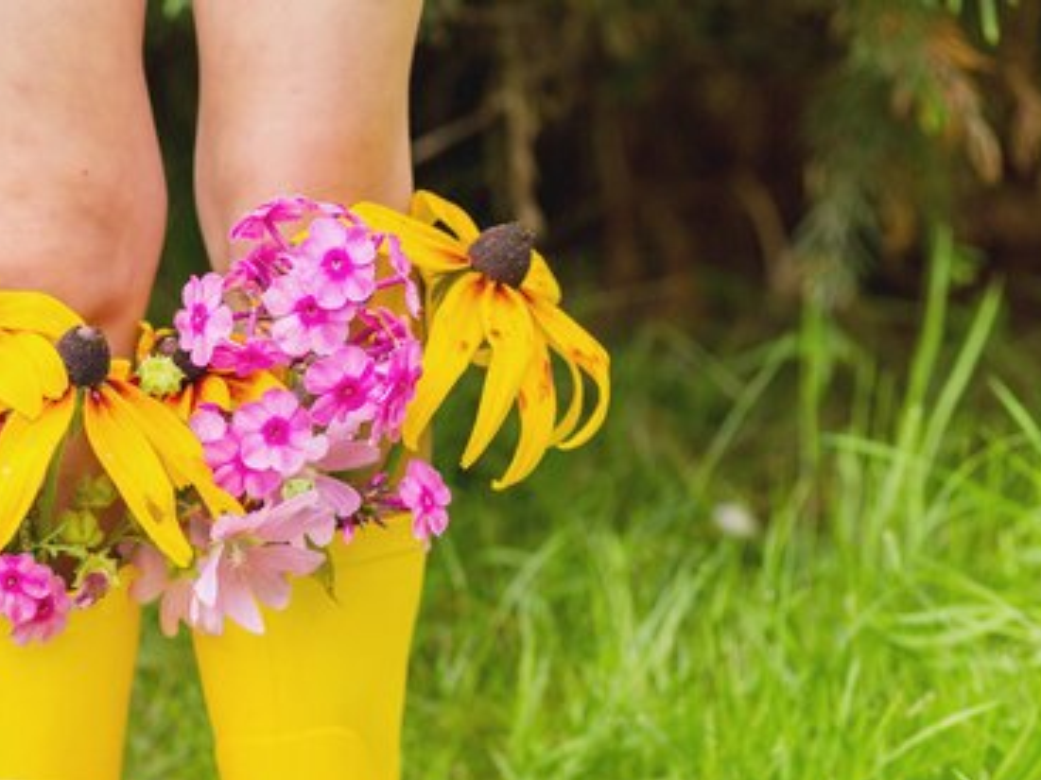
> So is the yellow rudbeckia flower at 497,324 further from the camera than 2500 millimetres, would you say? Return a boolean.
False
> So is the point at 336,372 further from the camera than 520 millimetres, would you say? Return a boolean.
True
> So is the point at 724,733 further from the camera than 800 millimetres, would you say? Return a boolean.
True
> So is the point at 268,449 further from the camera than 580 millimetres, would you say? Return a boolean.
True
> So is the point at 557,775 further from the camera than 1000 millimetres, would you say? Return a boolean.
True
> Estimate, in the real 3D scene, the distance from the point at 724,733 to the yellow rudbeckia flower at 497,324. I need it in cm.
My estimate is 31.7 centimetres.
